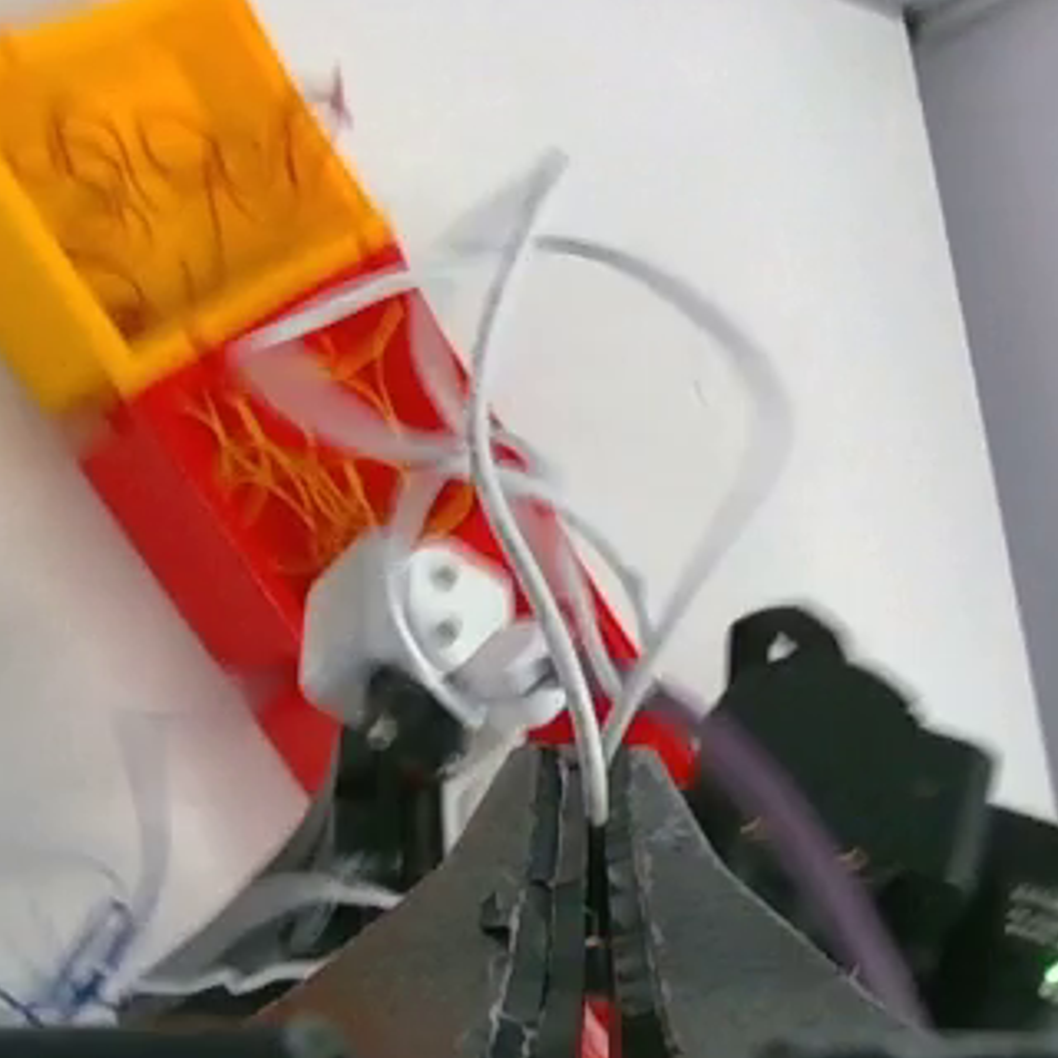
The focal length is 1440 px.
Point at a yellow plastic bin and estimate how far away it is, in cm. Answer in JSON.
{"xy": [123, 190], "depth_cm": 57.3}
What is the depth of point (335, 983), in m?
0.08
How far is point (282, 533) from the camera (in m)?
0.59
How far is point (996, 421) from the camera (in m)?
1.01
